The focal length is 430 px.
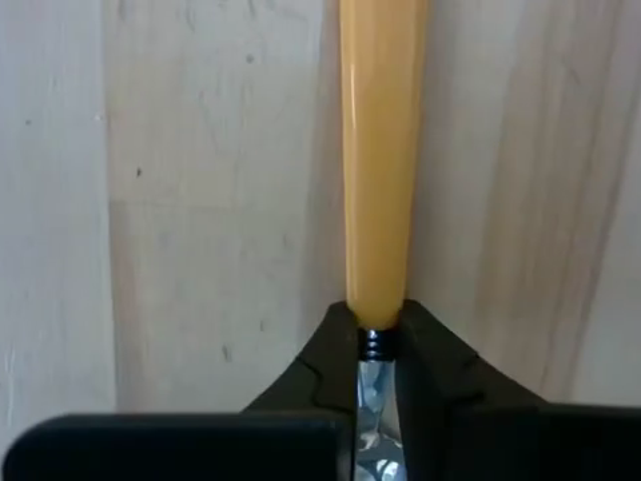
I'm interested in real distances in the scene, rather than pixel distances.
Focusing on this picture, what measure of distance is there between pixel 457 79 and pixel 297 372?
0.071m

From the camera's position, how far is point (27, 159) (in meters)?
0.095

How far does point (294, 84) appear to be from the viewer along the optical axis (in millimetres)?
93

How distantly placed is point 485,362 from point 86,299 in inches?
3.53

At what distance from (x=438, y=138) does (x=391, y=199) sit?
0.020m

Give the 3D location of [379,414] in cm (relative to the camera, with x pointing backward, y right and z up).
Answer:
(-10.5, 1.5, -4.3)

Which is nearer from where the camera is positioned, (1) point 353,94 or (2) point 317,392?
(2) point 317,392

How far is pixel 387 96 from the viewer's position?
0.087 meters

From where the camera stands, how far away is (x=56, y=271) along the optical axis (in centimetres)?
10.2

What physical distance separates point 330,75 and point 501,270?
0.062m

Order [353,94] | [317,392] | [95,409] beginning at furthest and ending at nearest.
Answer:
[95,409]
[353,94]
[317,392]

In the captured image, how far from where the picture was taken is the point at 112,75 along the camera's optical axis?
9.2 centimetres

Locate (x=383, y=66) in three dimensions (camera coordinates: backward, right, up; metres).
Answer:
(-0.086, 0.013, 0.034)

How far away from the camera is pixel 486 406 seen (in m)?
0.058

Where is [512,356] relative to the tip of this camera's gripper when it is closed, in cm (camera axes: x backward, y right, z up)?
(-0.3, 3.8, -1.0)

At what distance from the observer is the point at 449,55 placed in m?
0.094

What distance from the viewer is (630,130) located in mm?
99

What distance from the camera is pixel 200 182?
9.8 cm

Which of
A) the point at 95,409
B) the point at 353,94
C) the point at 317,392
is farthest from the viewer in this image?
the point at 95,409

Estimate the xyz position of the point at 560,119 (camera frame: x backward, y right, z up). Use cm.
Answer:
(-9.8, 5.5, 2.8)

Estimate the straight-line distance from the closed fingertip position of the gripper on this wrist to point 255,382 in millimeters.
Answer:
33

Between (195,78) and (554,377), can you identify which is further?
(554,377)

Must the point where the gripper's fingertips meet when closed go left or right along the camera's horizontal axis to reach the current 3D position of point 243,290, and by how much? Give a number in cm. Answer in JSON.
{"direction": "left", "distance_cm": 3.1}

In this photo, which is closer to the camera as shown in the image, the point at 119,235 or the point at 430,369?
the point at 430,369

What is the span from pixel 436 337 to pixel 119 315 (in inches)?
2.92

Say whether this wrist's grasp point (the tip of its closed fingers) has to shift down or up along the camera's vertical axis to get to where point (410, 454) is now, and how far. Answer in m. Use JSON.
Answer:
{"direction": "down", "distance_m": 0.017}
